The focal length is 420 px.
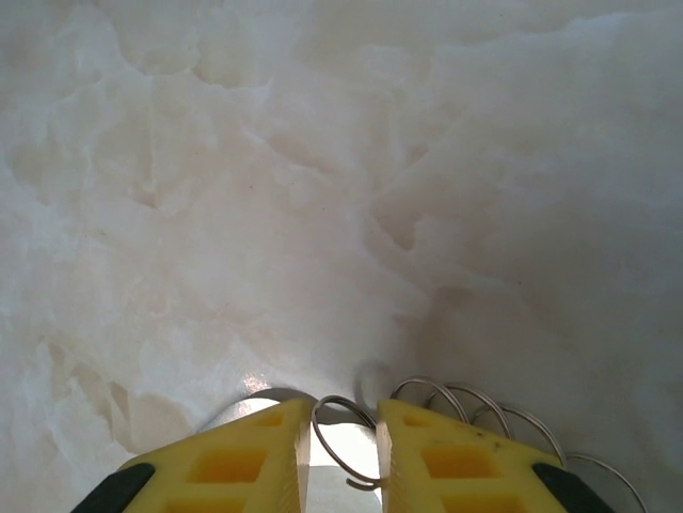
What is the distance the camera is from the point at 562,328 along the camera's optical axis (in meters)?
0.09

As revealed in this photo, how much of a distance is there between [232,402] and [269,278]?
0.04 metres

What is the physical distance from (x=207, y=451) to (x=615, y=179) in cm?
9.3

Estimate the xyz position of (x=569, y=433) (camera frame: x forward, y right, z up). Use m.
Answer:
(0.090, 0.049, -0.037)

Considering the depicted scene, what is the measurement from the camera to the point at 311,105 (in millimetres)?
113

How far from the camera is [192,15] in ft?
0.42

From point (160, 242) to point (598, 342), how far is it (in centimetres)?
12.5

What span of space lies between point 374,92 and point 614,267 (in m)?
0.07

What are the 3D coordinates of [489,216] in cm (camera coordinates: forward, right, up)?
(9.5, 3.3, 1.0)

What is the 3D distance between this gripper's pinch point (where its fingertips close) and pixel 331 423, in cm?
2.2

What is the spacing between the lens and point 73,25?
0.497 ft

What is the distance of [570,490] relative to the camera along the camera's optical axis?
5.7cm

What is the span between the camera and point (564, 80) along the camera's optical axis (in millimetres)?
88

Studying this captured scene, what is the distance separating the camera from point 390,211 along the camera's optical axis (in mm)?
104

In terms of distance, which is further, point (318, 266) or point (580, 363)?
point (318, 266)

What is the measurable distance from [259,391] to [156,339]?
0.04 meters

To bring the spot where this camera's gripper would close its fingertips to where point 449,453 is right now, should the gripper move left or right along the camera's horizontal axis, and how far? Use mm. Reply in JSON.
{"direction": "right", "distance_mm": 18}

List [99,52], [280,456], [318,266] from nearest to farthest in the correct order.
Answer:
[280,456], [318,266], [99,52]

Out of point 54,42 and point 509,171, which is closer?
point 509,171

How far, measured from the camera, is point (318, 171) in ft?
0.37

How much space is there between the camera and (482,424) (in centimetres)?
9.6

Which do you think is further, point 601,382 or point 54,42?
point 54,42

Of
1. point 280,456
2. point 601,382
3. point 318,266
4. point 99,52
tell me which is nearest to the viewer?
point 280,456

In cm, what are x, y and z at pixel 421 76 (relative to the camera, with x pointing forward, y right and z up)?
(10.0, 1.9, 4.4)

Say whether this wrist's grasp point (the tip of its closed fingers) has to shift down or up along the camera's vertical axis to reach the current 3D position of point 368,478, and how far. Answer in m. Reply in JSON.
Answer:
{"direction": "down", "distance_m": 0.021}

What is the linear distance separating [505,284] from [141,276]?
0.11 metres

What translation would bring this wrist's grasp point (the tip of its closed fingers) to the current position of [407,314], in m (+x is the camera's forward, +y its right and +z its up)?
(0.010, 0.015, 0.022)
